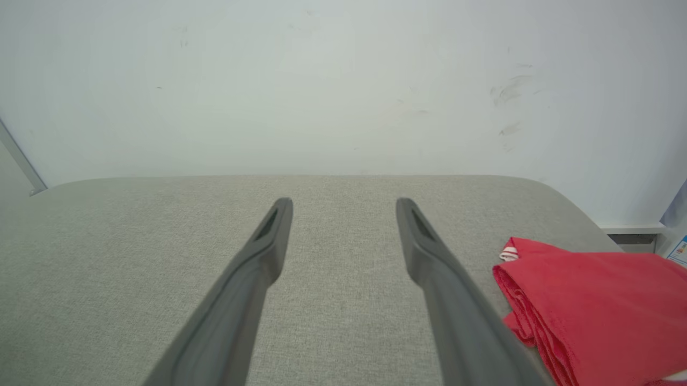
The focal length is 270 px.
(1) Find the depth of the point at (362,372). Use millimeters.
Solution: 212 mm
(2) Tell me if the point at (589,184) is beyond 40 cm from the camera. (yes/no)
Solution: yes
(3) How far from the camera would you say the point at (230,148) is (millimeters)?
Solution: 717 mm
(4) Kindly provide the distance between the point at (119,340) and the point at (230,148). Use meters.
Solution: 0.549 m
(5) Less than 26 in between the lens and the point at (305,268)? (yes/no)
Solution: yes
